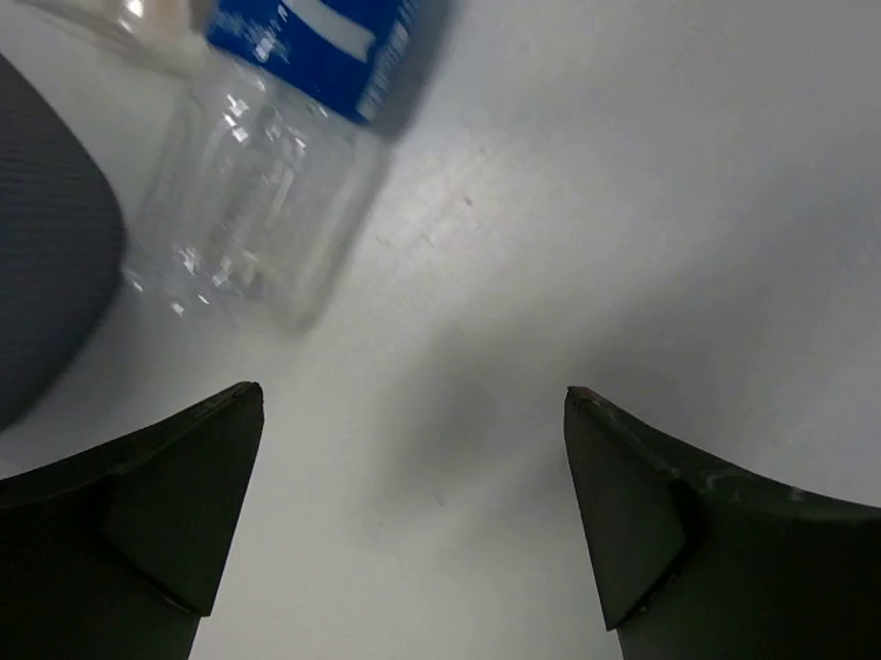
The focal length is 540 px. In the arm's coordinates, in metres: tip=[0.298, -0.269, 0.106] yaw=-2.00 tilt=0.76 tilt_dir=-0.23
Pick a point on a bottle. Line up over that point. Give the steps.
Bottle: pixel (270, 171)
Spot straight below the gripper: (457, 343)
Gap right in the image ≈ -0.085 m
Gap up in the image ≈ 0.075 m
Image right, in the arm's axes = (cos(yaw), sin(yaw)) = (cos(-2.00), sin(-2.00)) = (-0.416, -0.909)
Image up, in the arm's axes = (-sin(yaw), cos(yaw)) = (0.909, -0.416)
Move = gap right × image right + gap up × image up = -0.085 × (-0.416, -0.909) + 0.075 × (0.909, -0.416) = (0.104, 0.046) m
New position = tip + move = (0.298, -0.269) + (0.104, 0.046) = (0.402, -0.223) m
Length of the move = √(0.104² + 0.046²) = 0.114 m
Lined up already (within 0.02 m)? 0.114 ≥ 0.02, so no
